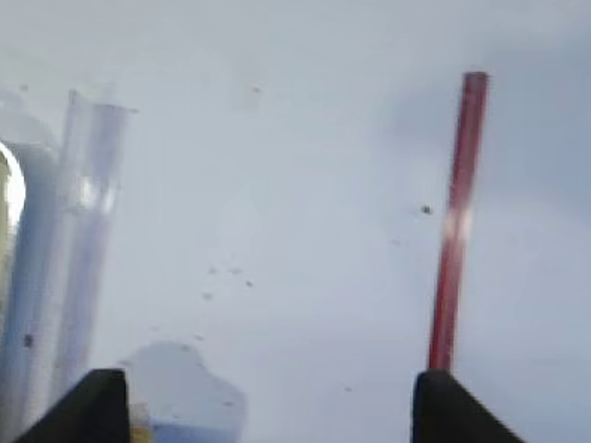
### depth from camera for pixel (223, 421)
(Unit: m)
about 0.330 m

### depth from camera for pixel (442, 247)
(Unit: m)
about 0.328 m

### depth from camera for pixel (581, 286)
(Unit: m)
about 0.322 m

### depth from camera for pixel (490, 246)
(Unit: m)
about 0.327 m

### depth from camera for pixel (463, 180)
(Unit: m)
about 0.330 m

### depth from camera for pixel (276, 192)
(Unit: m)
about 0.336 m

